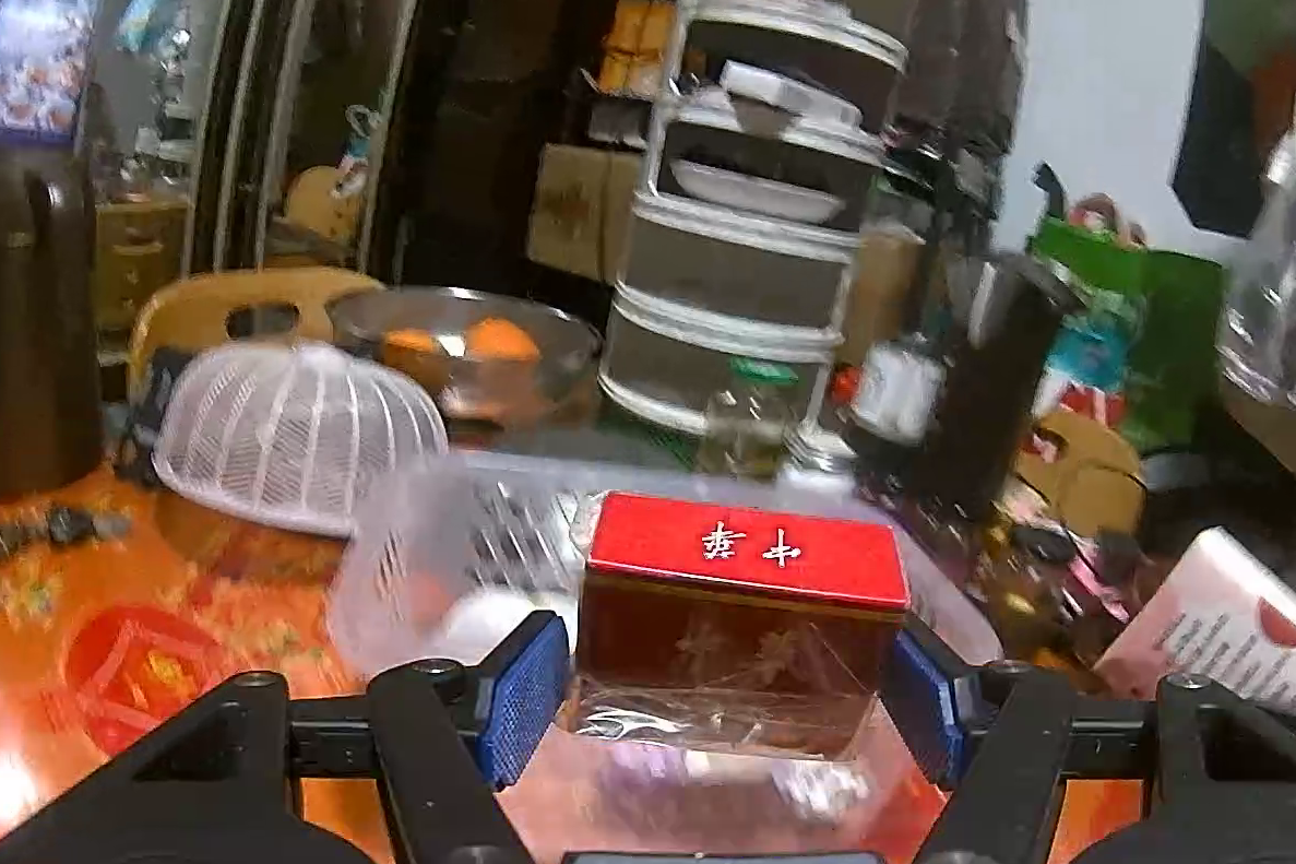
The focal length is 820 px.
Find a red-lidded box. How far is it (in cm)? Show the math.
Location: (728, 626)
Edge pixels: (581, 610), (889, 646)
Size in pixels = sqrt((889 - 581)**2 + (646 - 610)**2) = 310 px
True size ~ 5.2 cm
Distance from the camera = focal length * true size / size in pixels = 820 * 5.2 / 310 = 13.8 cm
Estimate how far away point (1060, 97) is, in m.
1.295
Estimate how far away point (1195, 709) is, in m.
0.083
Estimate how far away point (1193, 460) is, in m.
1.051
